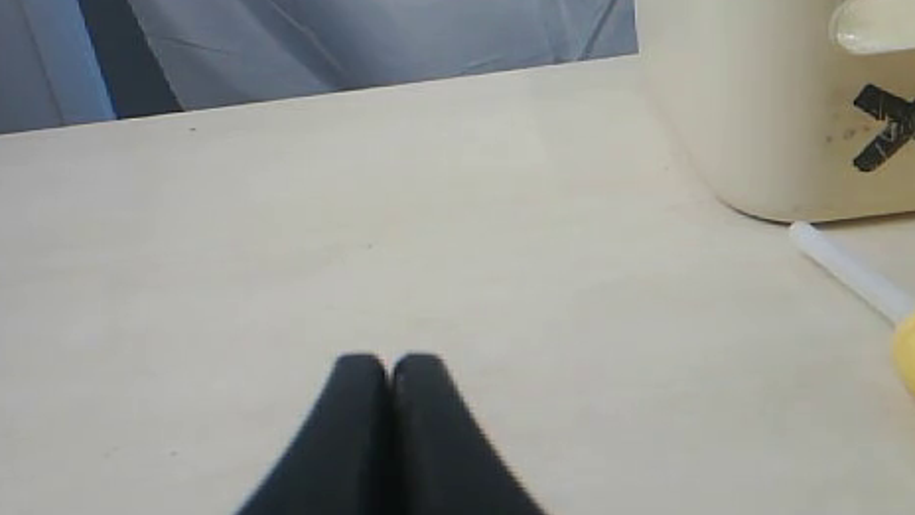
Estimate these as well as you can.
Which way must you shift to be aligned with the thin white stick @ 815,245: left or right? right
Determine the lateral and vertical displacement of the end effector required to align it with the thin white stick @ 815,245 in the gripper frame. 0.198m to the right / 0.122m down
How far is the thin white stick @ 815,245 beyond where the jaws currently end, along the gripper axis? approximately 0.309m
